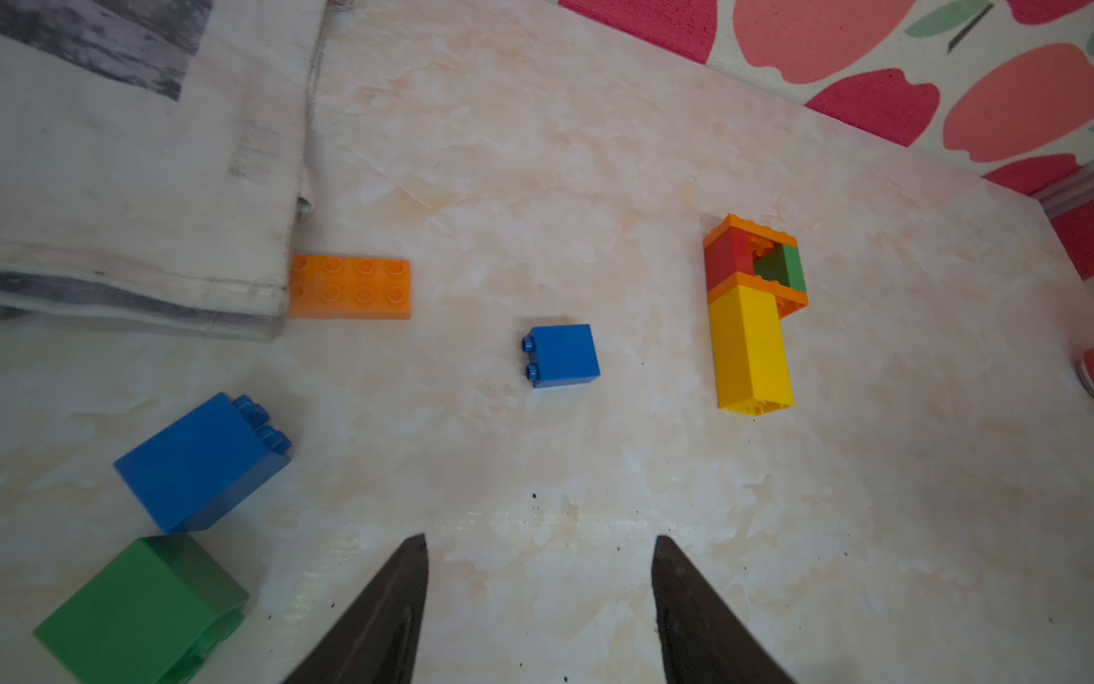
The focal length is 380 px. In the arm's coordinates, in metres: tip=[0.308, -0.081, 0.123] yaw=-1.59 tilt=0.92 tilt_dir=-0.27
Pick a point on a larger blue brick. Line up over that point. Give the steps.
Larger blue brick: at (218, 452)
Going straight down, the gripper lands at: (471, 531)
Offset right in the picture: about -0.106 m
Offset up in the picture: about 0.029 m
Picture right, in the arm's axes = (cos(yaw), sin(yaw)) = (cos(-1.59), sin(-1.59)) = (-0.019, -1.000)
Picture up, in the arm's axes = (-sin(yaw), cos(yaw)) = (1.000, -0.019)
Move = offset right * picture right + offset up * picture up = -0.106 * (-0.019, -1.000) + 0.029 * (1.000, -0.019) = (0.031, 0.105) m
Goal = tip + move = (0.308, -0.081) + (0.031, 0.105) = (0.339, 0.024) m
Distance to move = sqrt(0.031^2 + 0.105^2) = 0.109 m
Lined up already (within 0.02 m)? 0.109 >= 0.02, so no
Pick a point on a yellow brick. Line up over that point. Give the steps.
Yellow brick: at (746, 333)
Going straight down, the gripper lands at: (471, 531)
Offset right in the picture: about 0.171 m
Offset up in the picture: about 0.111 m
Picture right, in the arm's axes = (cos(yaw), sin(yaw)) = (cos(-1.59), sin(-1.59)) = (-0.019, -1.000)
Picture up, in the arm's axes = (-sin(yaw), cos(yaw)) = (1.000, -0.019)
Move = offset right * picture right + offset up * picture up = 0.171 * (-0.019, -1.000) + 0.111 * (1.000, -0.019) = (0.108, -0.173) m
Goal = tip + move = (0.308, -0.081) + (0.108, -0.173) = (0.416, -0.254) m
Distance to move = sqrt(0.108^2 + (-0.173)^2) = 0.204 m
Lined up already (within 0.02 m)? 0.204 >= 0.02, so no
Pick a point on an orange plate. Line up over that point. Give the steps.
Orange plate: at (336, 286)
Going straight down, the gripper lands at: (471, 531)
Offset right in the picture: about -0.081 m
Offset up in the picture: about 0.113 m
Picture right, in the arm's axes = (cos(yaw), sin(yaw)) = (cos(-1.59), sin(-1.59)) = (-0.019, -1.000)
Picture up, in the arm's axes = (-sin(yaw), cos(yaw)) = (1.000, -0.019)
Move = offset right * picture right + offset up * picture up = -0.081 * (-0.019, -1.000) + 0.113 * (1.000, -0.019) = (0.115, 0.079) m
Goal = tip + move = (0.308, -0.081) + (0.115, 0.079) = (0.423, -0.002) m
Distance to move = sqrt(0.115^2 + 0.079^2) = 0.140 m
Lined up already (within 0.02 m)? 0.140 >= 0.02, so no
